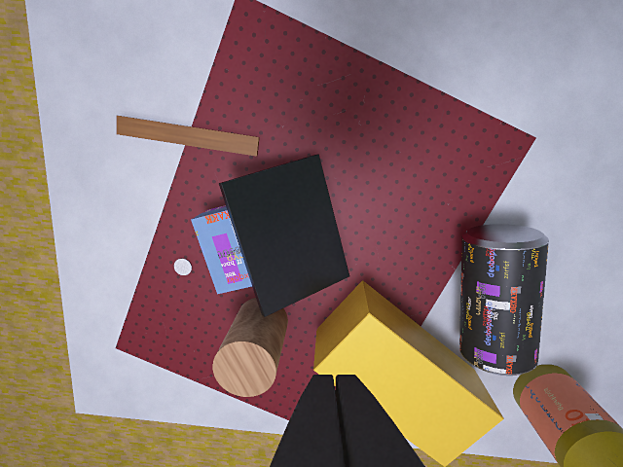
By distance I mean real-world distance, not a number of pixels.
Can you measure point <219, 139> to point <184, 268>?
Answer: 13.6 cm
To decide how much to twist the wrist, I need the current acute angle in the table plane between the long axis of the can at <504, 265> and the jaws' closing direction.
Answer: 85°
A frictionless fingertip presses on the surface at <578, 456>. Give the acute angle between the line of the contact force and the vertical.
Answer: 55°
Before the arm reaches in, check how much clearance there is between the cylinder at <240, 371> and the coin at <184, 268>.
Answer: 6.3 cm
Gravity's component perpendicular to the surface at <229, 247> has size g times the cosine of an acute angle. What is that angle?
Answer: 0°
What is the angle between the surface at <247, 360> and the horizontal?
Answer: 0°
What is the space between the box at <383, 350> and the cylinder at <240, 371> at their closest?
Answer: 3.1 cm
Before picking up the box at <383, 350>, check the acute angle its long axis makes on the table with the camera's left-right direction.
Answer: 39°
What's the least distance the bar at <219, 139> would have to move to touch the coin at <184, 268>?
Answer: 11.3 cm
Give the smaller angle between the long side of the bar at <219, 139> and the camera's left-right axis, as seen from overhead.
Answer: 8°
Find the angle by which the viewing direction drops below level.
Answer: 74°
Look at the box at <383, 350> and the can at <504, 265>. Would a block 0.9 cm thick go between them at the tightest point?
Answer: yes
